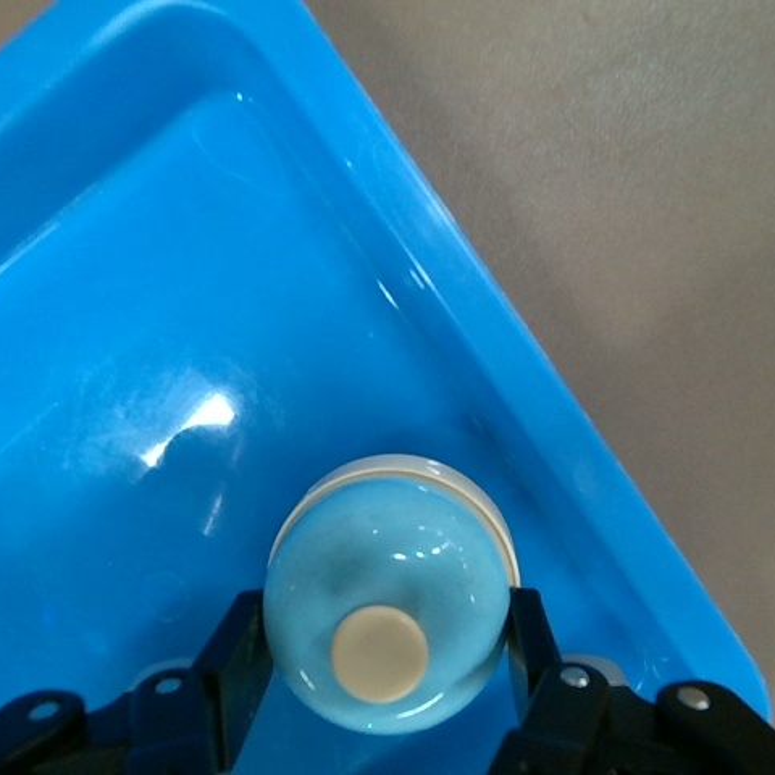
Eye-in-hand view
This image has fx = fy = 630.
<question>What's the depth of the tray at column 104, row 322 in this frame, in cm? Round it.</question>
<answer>18cm.</answer>
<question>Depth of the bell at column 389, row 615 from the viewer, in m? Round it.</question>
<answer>0.12m.</answer>
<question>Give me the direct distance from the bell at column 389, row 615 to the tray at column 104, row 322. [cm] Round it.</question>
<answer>12cm.</answer>
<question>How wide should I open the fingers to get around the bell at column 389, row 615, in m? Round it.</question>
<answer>0.05m.</answer>
